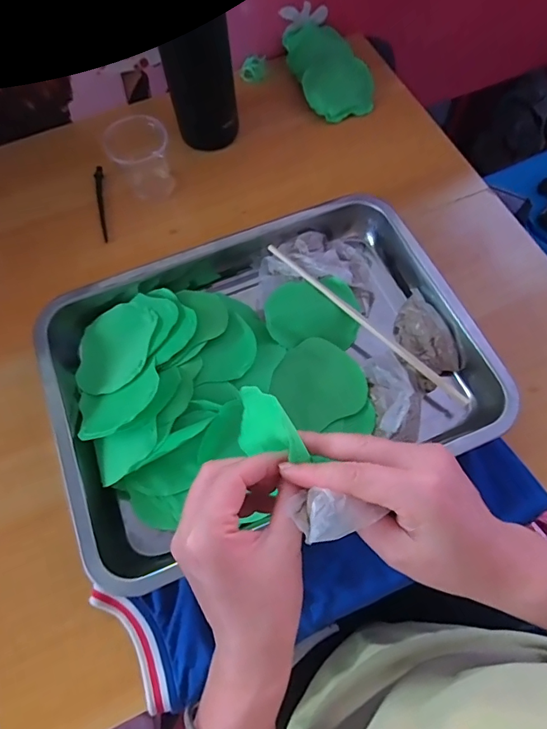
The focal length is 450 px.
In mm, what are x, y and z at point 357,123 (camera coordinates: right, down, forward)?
(106, -303, 567)

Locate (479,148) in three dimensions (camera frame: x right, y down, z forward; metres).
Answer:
(0.528, -0.552, 1.153)

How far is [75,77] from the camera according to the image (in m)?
0.563

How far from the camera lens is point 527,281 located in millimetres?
460

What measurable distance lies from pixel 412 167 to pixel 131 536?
0.481 metres

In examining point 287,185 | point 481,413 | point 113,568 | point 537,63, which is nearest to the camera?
point 113,568

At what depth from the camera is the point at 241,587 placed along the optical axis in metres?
0.232

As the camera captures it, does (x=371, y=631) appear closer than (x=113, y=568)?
No

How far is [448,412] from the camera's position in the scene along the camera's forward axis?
1.338 feet

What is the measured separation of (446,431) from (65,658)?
0.348 m

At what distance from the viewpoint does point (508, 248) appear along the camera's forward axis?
46.9 centimetres

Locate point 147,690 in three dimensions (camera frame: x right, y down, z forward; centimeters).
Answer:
(-9.0, 23.3, 32.1)

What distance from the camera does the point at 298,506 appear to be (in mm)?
255

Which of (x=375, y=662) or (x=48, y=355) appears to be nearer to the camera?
(x=375, y=662)

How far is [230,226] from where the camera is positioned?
494 millimetres

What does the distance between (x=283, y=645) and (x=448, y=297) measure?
1.000 feet

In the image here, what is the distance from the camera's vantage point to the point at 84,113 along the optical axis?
1.952 feet

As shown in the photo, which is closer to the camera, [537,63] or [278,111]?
[278,111]

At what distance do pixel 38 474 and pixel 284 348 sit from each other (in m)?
0.236

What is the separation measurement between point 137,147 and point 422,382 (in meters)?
0.419

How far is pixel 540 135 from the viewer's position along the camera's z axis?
3.326 ft

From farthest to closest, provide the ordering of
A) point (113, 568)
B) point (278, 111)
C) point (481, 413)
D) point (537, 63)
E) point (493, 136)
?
1. point (493, 136)
2. point (537, 63)
3. point (278, 111)
4. point (481, 413)
5. point (113, 568)

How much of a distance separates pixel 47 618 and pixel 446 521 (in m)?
0.308
